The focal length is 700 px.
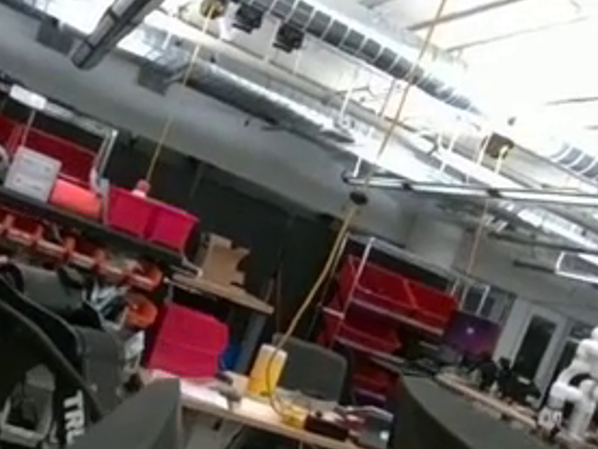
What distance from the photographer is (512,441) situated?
0.267ft

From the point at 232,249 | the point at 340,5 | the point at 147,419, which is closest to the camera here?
the point at 147,419

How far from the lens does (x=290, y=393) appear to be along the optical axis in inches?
108.87

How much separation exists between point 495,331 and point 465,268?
49.9 cm

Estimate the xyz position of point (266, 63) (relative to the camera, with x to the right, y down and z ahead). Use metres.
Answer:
(-0.227, -1.036, 4.633)

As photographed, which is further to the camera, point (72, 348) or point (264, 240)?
point (264, 240)

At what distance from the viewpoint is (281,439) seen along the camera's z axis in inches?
103.93

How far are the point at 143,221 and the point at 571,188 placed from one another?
351.6 cm

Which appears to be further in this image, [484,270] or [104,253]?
[484,270]

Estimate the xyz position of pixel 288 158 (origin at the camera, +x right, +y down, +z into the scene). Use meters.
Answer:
(-0.095, -0.466, 5.108)

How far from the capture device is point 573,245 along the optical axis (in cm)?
523.4

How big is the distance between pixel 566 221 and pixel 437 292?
105.6 cm

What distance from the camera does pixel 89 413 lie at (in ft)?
1.52

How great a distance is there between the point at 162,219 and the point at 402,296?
10.046 feet

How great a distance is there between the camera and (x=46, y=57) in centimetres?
489.6

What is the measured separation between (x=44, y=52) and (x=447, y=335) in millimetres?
3501

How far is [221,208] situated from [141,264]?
104.58 inches

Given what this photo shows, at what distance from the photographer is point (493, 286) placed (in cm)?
520.7

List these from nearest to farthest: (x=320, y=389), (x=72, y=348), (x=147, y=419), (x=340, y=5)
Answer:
(x=147, y=419) < (x=72, y=348) < (x=320, y=389) < (x=340, y=5)

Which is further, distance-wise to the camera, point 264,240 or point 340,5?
point 264,240

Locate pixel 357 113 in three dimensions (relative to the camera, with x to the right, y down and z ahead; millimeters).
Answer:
(366, -726, 4776)

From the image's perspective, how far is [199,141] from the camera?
4990 millimetres

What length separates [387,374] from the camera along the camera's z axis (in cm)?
469.4
